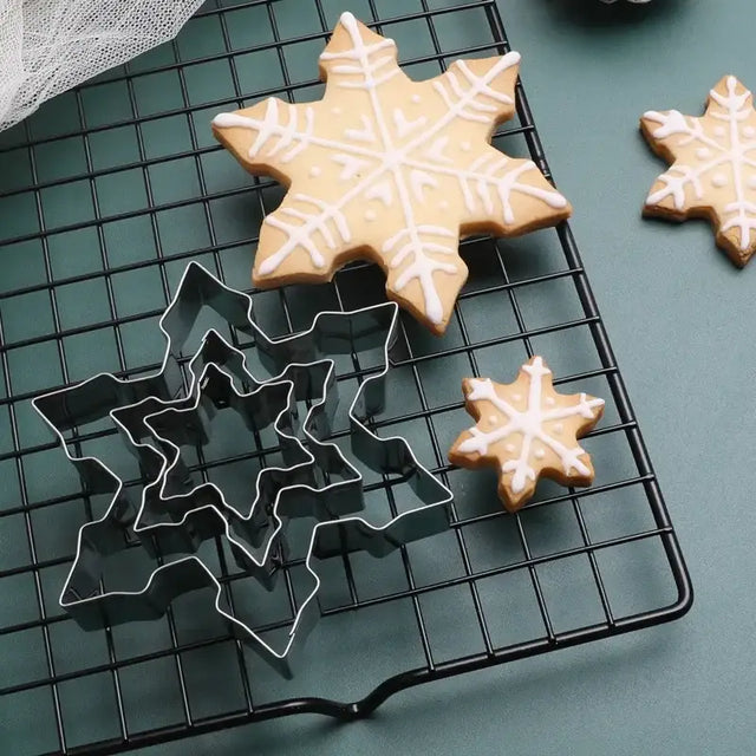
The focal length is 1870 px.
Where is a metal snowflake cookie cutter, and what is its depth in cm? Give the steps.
Position in the image: (214, 510)
Opposite edges: (79, 532), (384, 390)
Size in pixels = √((384 - 79)² + (532 - 390)²) = 336 px
Real size ≈ 8.0 cm
Depth = focal length · real size / size in pixels = 1870 · 8.0 / 336 = 44.5 cm
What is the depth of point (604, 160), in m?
0.505
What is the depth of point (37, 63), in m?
0.482
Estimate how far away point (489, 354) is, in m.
0.481
